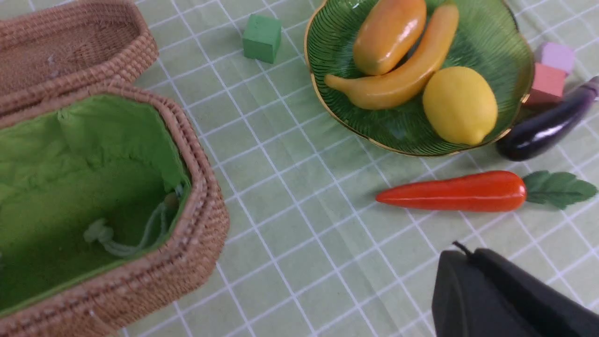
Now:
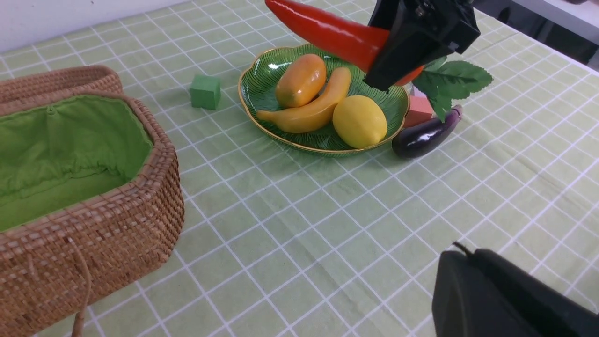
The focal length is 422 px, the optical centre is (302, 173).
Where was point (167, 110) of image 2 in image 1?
[215, 61]
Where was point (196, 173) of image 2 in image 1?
[245, 160]
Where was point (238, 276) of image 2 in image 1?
[286, 305]
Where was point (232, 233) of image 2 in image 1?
[282, 248]
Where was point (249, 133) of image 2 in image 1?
[313, 102]
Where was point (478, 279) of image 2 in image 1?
on the gripper
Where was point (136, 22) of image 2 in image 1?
out of view
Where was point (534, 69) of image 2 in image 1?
out of view
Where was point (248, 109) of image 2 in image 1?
[313, 73]
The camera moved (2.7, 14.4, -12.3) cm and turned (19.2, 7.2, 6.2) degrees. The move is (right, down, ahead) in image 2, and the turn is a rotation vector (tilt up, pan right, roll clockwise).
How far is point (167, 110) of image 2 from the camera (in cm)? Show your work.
Match in image 1: (215, 61)
Lens distortion: small
Without the rotation = (215, 61) rotated by (-19.2, -7.2, -6.2) degrees = (157, 217)
Disparity in y = 217 − 110 = 107 px
Pixels from centre = 217 − 173 = 44 px
Depth = (focal length × move down − pixels from centre × move ahead) ÷ disparity = (422 × 14.4 − 44 × (-12.3)) ÷ 107 = (6076.8 − (-541.2)) ÷ 107 = 6618 ÷ 107 = 61.9 cm
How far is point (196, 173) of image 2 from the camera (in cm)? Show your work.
Match in image 1: (245, 160)
Lens distortion: small
Without the rotation = (245, 160) rotated by (-19.2, -7.2, -6.2) degrees = (192, 317)
Disparity in y = 317 − 173 = 144 px
Pixels from centre = 317 − 173 = 144 px
Depth = (focal length × move down − pixels from centre × move ahead) ÷ disparity = (422 × 14.4 − 144 × (-12.3)) ÷ 144 = (6076.8 − (-1771.2)) ÷ 144 = 7848 ÷ 144 = 54.5 cm
